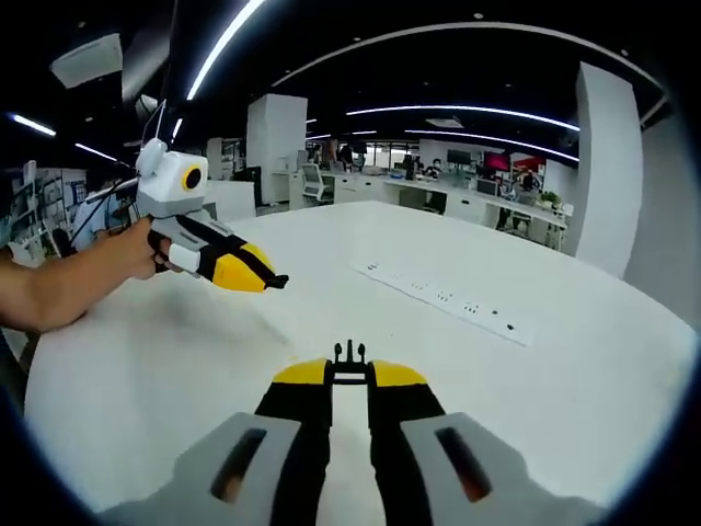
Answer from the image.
<question>In terms of distance from the camera, does point (192, 366) exceed point (277, 225)? Return a boolean.</question>
<answer>false</answer>
<question>In terms of distance from the camera, does point (263, 112) exceed point (467, 378)? Return a boolean.</question>
<answer>true</answer>
<question>In terms of distance from the camera, does point (512, 144) exceed point (217, 204)? Return a boolean.</question>
<answer>true</answer>
<question>Depth to point (474, 139), please.</question>
<answer>In this image, the depth of point (474, 139) is roughly 4.35 m.</answer>
<question>Find the real distance, not the image one, between point (467, 378) and point (474, 139).</question>
<answer>The Euclidean distance from point (467, 378) to point (474, 139) measures 5.92 m.</answer>
<question>I need the actual distance from point (512, 144) to point (217, 204), not the on-screen one.</question>
<answer>The straight-line distance between point (512, 144) and point (217, 204) is 6.00 m.</answer>
